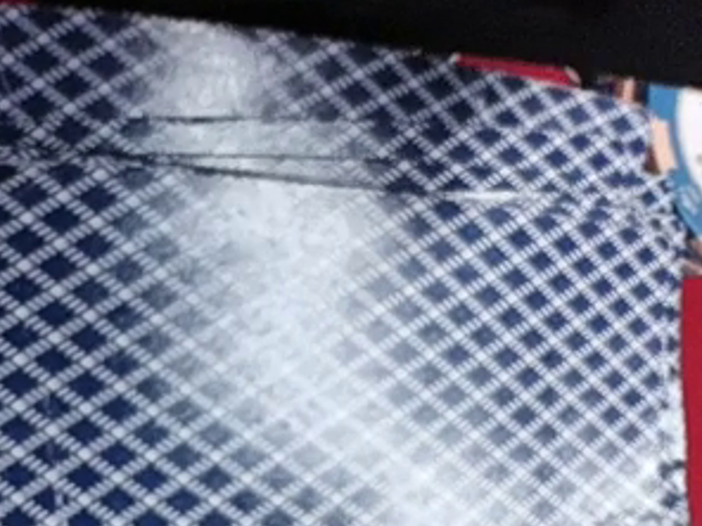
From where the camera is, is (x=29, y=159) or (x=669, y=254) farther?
(x=669, y=254)

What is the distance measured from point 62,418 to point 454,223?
0.139 ft

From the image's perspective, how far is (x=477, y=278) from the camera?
0.082m

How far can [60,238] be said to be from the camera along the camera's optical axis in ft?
0.225

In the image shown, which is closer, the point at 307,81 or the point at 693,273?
the point at 307,81

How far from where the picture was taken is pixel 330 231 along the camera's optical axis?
0.252ft

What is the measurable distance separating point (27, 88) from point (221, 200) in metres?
0.021

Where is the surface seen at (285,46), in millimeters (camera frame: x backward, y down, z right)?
(-76, -21, -6)

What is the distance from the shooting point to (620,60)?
6.5 cm

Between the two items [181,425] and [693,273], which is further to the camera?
[693,273]

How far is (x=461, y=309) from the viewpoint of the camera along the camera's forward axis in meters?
0.080

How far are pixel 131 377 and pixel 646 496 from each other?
2.29 inches

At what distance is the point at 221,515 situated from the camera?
69 millimetres

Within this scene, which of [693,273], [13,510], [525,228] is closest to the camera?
[13,510]

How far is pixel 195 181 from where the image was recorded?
2.89 inches

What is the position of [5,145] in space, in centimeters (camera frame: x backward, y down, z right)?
(-6.8, -1.1, -3.1)

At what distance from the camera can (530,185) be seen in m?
0.085

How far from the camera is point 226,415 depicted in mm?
71

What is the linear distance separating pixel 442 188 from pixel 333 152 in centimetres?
1.2

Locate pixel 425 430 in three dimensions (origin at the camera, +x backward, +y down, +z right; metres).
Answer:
(-0.077, 0.016, 0.007)

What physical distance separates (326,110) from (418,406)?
0.098ft

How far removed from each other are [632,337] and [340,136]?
0.040m

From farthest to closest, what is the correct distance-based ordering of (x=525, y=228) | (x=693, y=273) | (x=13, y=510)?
(x=693, y=273) → (x=525, y=228) → (x=13, y=510)
